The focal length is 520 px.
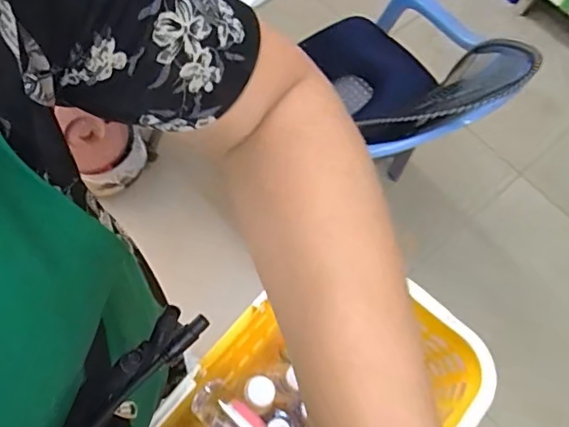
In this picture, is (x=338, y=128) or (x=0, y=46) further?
(x=338, y=128)

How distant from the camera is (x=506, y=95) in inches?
35.78

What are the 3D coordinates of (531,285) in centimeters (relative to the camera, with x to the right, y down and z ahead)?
(76.2, 22.9, 177.8)

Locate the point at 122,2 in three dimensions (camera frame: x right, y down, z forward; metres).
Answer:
(-0.065, -0.083, 0.200)

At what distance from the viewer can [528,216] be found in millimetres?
1709

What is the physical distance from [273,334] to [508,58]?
684 mm

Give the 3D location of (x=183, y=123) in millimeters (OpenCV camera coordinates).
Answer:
(-51, -44, 252)

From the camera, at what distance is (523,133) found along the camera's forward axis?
174.6 centimetres

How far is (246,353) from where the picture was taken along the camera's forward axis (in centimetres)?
84.5

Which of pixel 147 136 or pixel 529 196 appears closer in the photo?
pixel 147 136

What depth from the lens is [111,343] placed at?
0.38 metres

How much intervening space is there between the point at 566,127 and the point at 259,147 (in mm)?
1745

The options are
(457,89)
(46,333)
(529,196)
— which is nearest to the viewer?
(46,333)

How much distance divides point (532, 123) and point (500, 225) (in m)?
0.33

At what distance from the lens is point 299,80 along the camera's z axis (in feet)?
0.85

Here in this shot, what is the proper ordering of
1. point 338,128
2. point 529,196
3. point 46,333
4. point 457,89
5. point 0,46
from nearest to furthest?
point 0,46, point 46,333, point 338,128, point 457,89, point 529,196

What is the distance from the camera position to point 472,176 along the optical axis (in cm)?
172.0

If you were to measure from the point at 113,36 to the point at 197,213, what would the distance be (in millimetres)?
1250

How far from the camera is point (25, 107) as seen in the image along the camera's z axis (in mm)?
190

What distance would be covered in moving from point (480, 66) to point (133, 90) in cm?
102.4

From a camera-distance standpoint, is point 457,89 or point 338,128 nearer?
point 338,128

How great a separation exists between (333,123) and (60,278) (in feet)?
0.48

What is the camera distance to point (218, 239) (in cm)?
143.4
